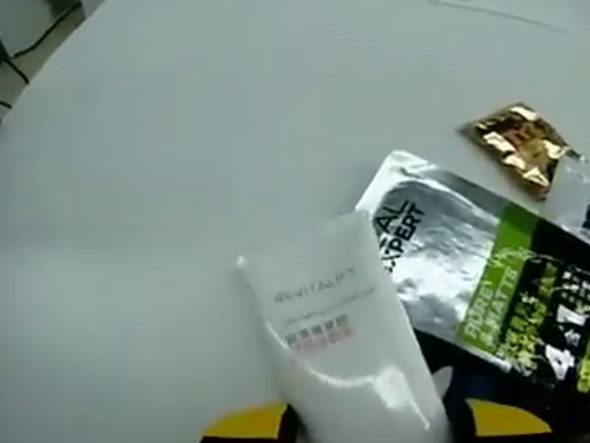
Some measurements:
The camera's distance to the white tube at 353,398 comes out to 9.7 centimetres.
In this photo, of the small gold packet at 522,141 and pixel 126,112, the more distant one is pixel 126,112.
Seen from the camera, pixel 169,201 lies at a depth of 18.4 centimetres.
Between the small gold packet at 522,141 and pixel 102,198, the distance is 25.4 centimetres.
Of pixel 510,164 and pixel 445,241, the lower depth value goes to pixel 445,241.
Comparing how far pixel 102,198 and pixel 530,15 are from the camera, the farther is pixel 530,15.
